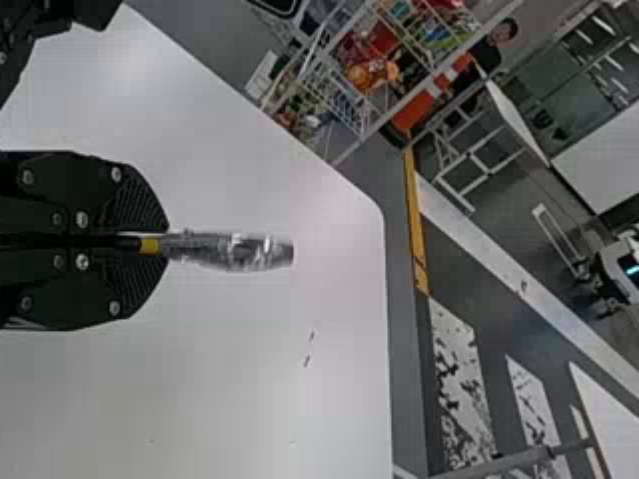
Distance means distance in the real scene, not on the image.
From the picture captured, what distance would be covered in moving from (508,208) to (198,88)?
4.72 meters

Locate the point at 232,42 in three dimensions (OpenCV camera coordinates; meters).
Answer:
(-0.508, -1.150, 2.503)

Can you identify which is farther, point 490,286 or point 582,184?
point 582,184

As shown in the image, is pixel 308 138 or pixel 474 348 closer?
pixel 308 138

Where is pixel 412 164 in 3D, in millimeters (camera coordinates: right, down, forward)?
(731, -593, 3455)

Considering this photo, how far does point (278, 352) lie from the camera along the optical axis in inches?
19.18

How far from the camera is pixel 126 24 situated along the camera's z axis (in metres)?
0.64

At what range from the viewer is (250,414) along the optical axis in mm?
420

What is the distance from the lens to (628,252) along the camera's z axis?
4700 millimetres

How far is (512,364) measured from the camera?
2.70 meters

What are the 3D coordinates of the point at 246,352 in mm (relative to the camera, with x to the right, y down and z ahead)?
(-77, 119, 457)

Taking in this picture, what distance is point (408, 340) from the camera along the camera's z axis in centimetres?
206.5

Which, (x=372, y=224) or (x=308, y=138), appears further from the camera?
(x=308, y=138)

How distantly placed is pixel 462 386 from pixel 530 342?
1217mm

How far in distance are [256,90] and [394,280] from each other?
46.53 inches

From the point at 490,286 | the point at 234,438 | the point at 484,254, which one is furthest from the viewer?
the point at 484,254

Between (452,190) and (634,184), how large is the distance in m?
4.81

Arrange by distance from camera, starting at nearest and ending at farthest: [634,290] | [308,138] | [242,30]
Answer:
[308,138] → [242,30] → [634,290]

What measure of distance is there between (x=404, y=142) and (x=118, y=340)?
329.8 centimetres

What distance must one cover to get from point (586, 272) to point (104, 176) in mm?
5736

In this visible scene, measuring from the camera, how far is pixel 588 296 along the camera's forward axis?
4996 millimetres

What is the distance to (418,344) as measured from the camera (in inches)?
82.55

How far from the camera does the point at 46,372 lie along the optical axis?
318 mm
